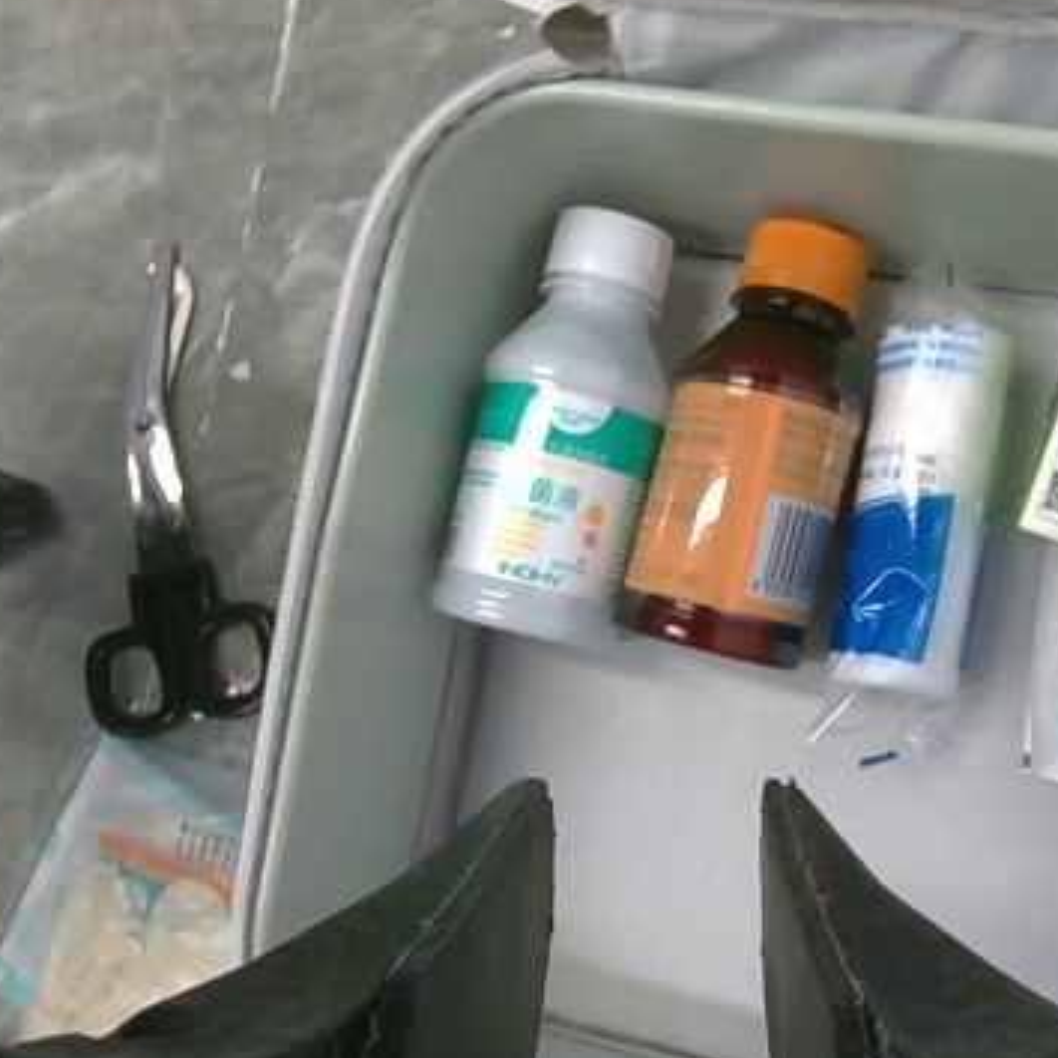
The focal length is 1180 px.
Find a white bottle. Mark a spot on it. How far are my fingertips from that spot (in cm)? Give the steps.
Where the fingertips would meet: pixel (653, 810), depth ≈ 14.9 cm
White bottle: pixel (569, 422), depth ≈ 26.3 cm
Forward = object depth - fingertip depth = 26.3 - 14.9 = 11.4 cm
Right of the fingertips ≈ -2.3 cm
Down from the fingertips ≈ -7.2 cm
Distance = sqrt(forward^2 + right^2 + down^2) = sqrt(11.4^2 + (-2.3)^2 + (-7.2)^2) = 13.7 cm
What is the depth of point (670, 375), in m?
0.299
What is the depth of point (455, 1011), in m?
0.094
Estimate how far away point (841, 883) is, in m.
0.107
